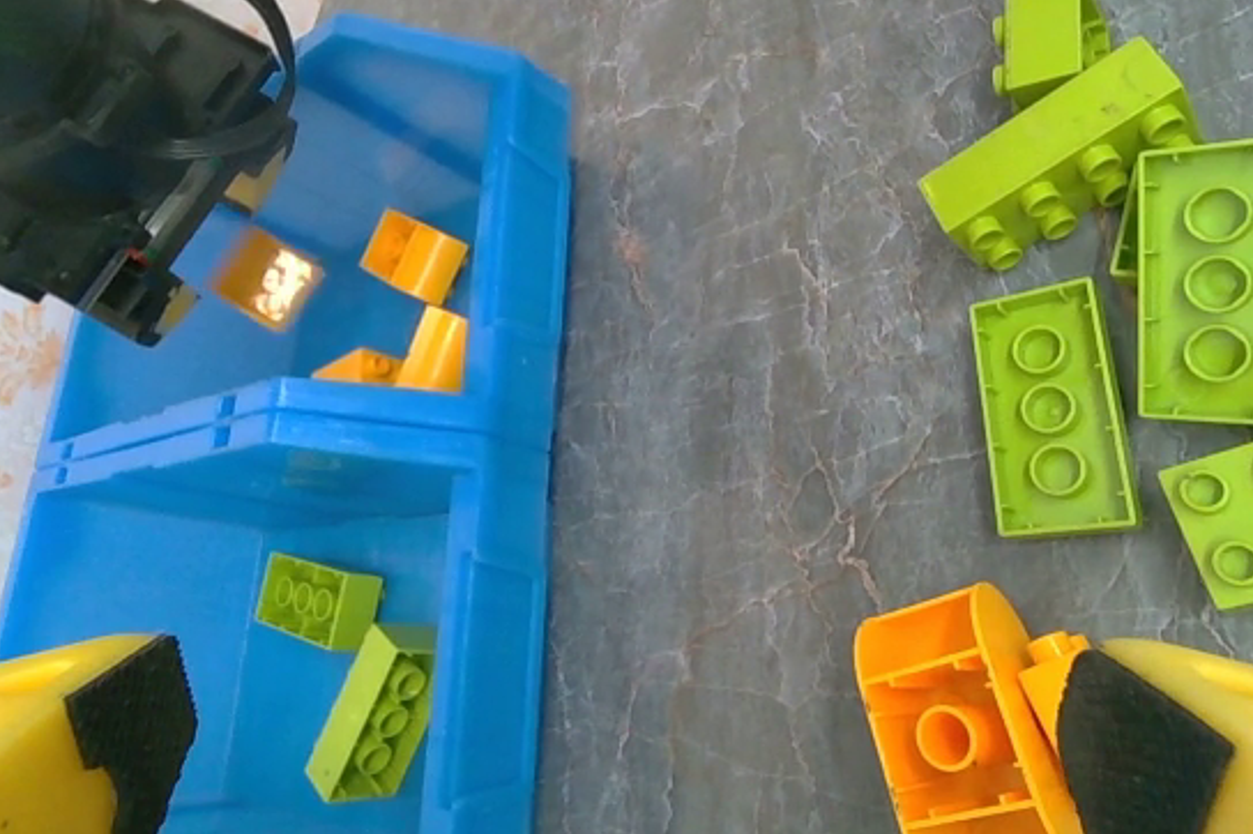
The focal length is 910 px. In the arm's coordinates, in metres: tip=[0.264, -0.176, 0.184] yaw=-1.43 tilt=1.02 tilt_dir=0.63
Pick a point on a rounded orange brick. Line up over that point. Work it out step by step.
Rounded orange brick: pixel (961, 733)
Going straight down, the gripper lands at: (1025, 699)
Gap right in the picture ≈ -0.016 m
Gap up in the picture ≈ -0.007 m
Picture right, in the arm's axes = (cos(yaw), sin(yaw)) = (cos(-1.43), sin(-1.43)) = (0.140, -0.990)
Picture up, in the arm's axes = (-sin(yaw), cos(yaw)) = (0.990, 0.140)
Move = gap right · picture right + gap up · picture up = -0.016 · (0.140, -0.990) + (-0.007) · (0.990, 0.140) = (-0.009, 0.015) m
New position = tip + move = (0.264, -0.176) + (-0.009, 0.015) = (0.255, -0.161) m
Distance to move = √((-0.009)² + 0.015²) = 0.017 m
Lined up already (within 0.02 m)? 0.017 < 0.02, so yes
